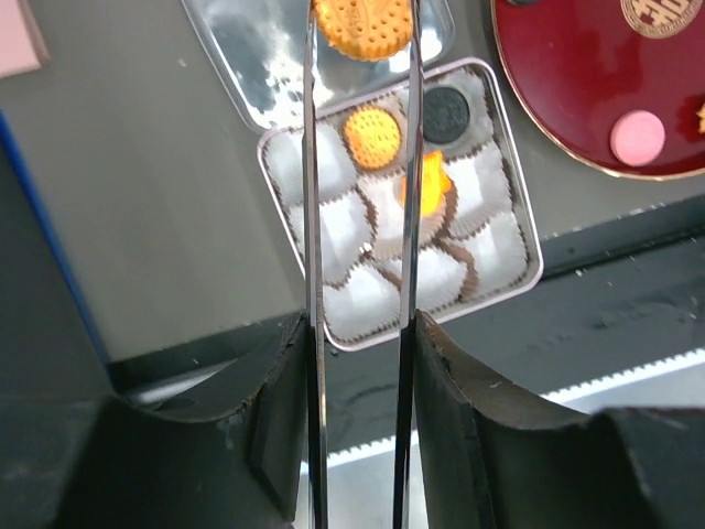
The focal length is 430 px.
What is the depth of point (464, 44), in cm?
35.3
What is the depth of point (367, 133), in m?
0.349
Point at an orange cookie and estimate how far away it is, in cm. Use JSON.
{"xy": [372, 135], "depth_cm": 34.9}
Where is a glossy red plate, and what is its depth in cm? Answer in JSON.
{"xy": [584, 61], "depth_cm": 35.7}
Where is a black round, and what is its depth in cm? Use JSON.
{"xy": [446, 109], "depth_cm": 34.5}
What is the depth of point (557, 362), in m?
0.419
